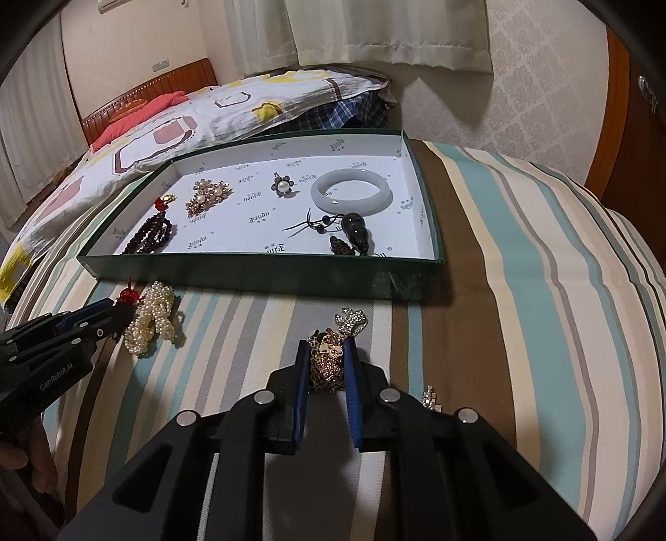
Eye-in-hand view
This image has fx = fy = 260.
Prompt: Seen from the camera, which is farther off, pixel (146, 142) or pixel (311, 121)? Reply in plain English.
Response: Pixel (311, 121) is farther.

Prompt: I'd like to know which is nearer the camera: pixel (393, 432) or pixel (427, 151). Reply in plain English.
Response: Pixel (393, 432) is the nearer one.

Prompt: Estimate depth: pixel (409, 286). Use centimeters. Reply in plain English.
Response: 13 centimeters from the camera.

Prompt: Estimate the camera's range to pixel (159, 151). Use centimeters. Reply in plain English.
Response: It's about 48 centimeters away.

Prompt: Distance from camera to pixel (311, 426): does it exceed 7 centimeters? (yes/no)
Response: Yes.

